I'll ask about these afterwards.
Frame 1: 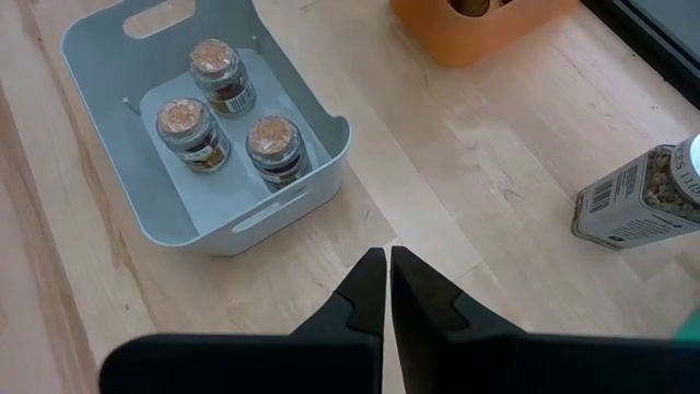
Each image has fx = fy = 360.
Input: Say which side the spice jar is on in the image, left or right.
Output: left
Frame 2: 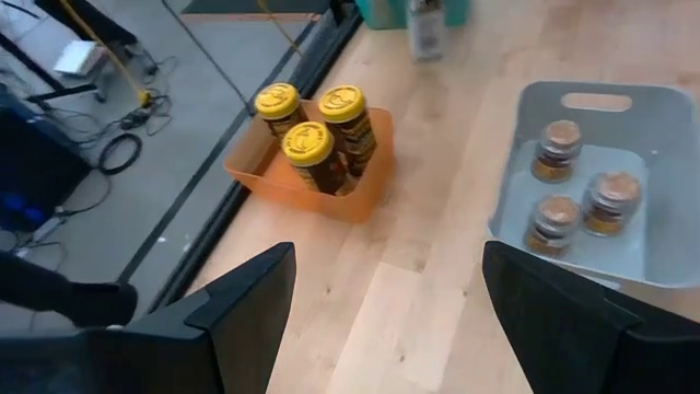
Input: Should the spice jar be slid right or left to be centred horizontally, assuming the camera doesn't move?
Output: left
